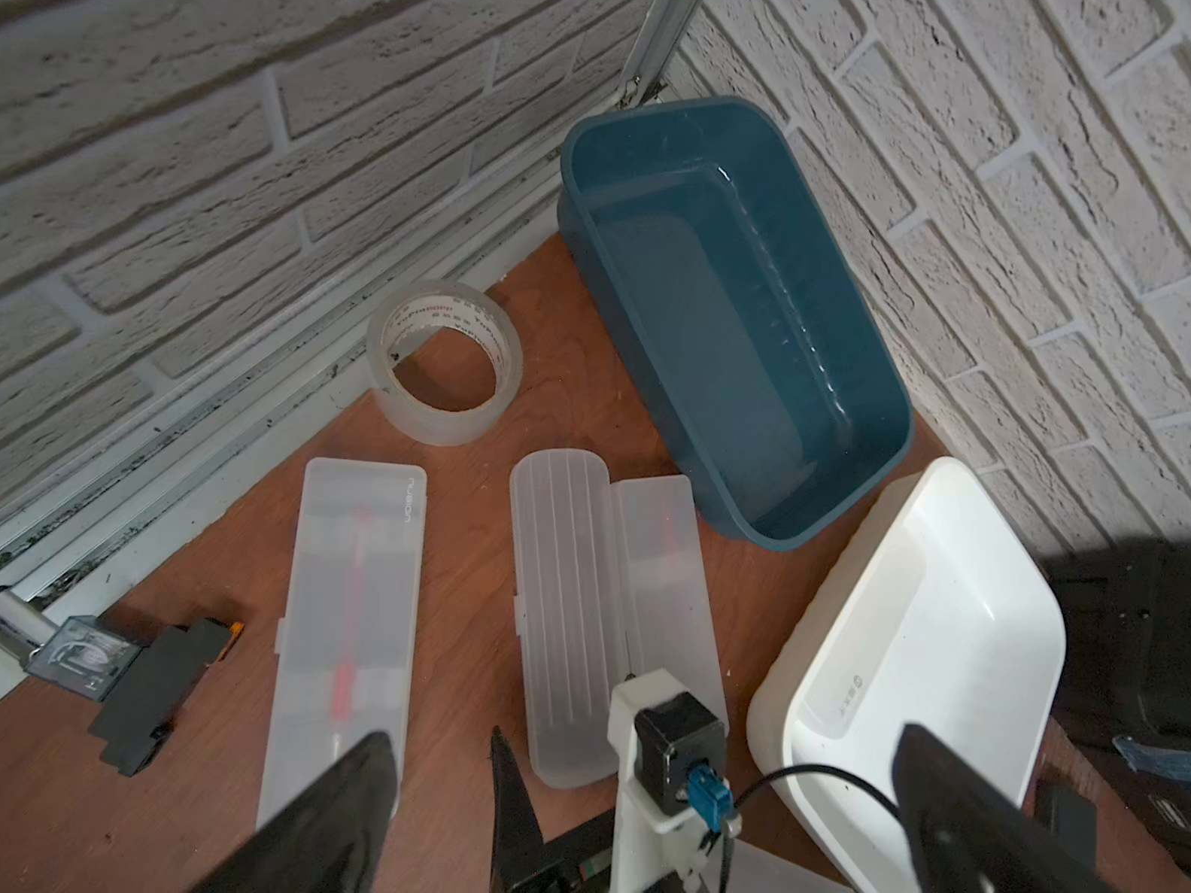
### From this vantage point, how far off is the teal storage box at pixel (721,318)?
Approx. 50.0 centimeters

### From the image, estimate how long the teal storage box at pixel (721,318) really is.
Approx. 35.6 centimeters

